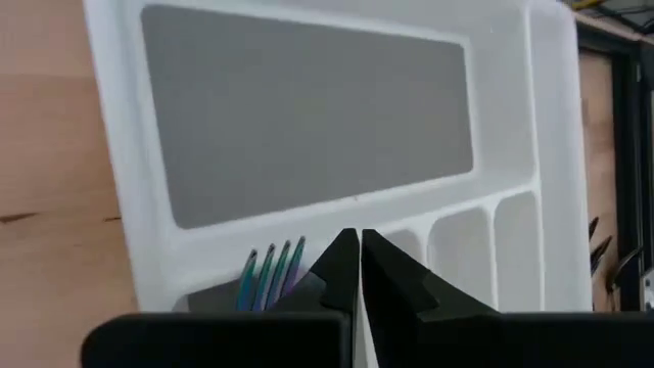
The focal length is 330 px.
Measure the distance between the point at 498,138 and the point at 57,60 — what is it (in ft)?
0.85

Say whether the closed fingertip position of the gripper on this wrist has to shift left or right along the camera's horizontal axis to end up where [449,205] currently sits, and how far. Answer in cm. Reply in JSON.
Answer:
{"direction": "right", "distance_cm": 6.3}

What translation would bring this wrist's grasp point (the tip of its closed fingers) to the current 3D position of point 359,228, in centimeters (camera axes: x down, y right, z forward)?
(0.2, 0.5, 6.3)

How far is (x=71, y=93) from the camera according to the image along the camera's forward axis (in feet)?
0.39

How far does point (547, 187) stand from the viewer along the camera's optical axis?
0.24 meters

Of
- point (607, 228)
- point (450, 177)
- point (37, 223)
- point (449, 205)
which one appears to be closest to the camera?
point (37, 223)

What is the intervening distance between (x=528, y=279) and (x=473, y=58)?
0.554ft

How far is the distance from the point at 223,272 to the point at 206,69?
8.6 centimetres

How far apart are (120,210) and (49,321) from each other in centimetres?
4.5

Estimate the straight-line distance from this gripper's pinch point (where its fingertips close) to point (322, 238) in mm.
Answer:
58

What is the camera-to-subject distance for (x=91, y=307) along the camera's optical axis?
12.4cm

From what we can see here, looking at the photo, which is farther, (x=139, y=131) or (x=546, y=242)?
(x=546, y=242)

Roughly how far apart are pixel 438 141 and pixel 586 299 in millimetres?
159

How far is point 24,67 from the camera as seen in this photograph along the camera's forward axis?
113mm

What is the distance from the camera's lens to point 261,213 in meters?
0.16

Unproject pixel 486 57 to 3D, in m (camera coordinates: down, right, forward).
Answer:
(-0.095, 0.115, 0.241)

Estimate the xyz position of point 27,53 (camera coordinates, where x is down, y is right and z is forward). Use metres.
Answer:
(-0.046, -0.105, 0.113)

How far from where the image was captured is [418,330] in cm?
5.5

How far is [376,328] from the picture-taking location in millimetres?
83

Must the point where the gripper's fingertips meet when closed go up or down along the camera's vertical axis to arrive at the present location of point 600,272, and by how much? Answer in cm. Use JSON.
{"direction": "down", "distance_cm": 8.7}

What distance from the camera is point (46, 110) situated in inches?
4.58

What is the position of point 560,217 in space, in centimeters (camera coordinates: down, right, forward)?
(2.2, 17.0, 24.1)

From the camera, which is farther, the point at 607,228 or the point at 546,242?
the point at 607,228

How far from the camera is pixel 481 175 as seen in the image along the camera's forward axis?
248mm

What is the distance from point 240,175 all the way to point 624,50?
1.660ft

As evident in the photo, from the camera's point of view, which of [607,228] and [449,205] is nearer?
[449,205]

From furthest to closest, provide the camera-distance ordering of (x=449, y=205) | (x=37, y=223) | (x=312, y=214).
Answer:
(x=449, y=205)
(x=312, y=214)
(x=37, y=223)
